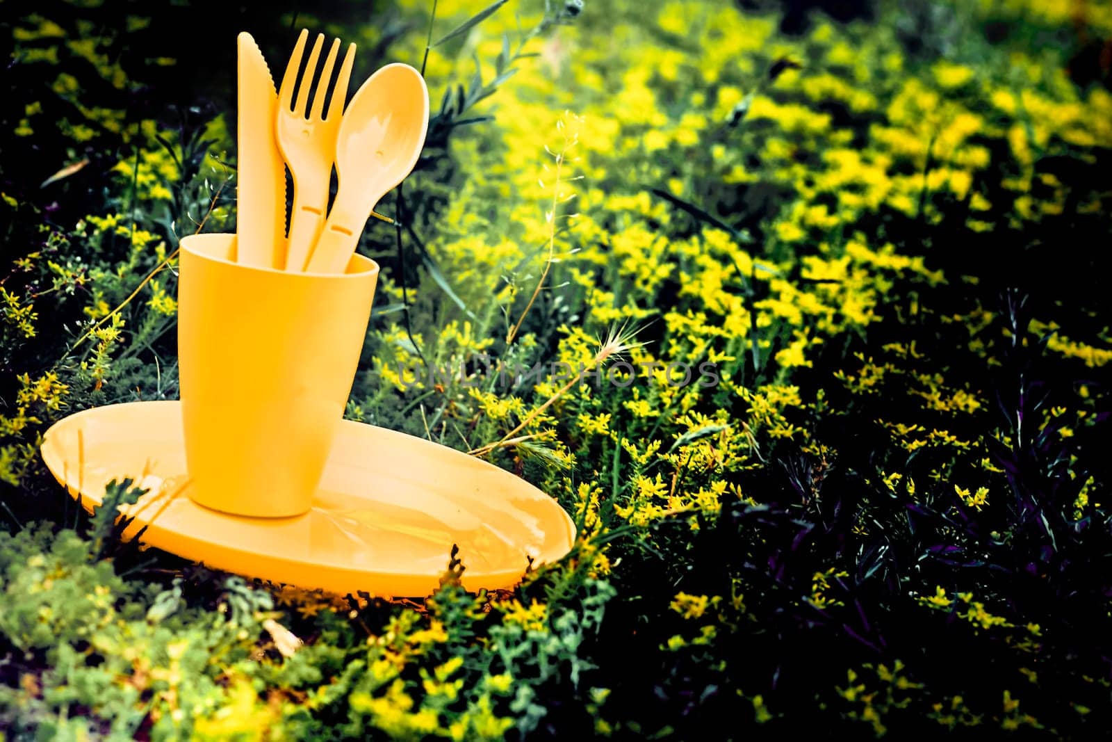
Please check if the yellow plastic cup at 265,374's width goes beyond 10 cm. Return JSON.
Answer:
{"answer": false}
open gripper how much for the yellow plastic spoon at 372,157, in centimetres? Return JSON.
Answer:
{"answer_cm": 3.2}
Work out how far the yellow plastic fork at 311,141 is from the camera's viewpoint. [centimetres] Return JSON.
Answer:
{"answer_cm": 58.8}
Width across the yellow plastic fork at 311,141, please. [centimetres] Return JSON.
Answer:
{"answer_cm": 2.5}
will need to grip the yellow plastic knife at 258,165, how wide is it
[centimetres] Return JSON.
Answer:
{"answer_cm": 1.9}
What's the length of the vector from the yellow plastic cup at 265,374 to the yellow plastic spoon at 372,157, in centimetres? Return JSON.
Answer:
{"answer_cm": 10.3}
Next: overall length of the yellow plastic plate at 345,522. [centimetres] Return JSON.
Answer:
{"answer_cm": 22.2}
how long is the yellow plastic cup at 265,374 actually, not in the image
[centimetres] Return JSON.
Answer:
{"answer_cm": 10.0}
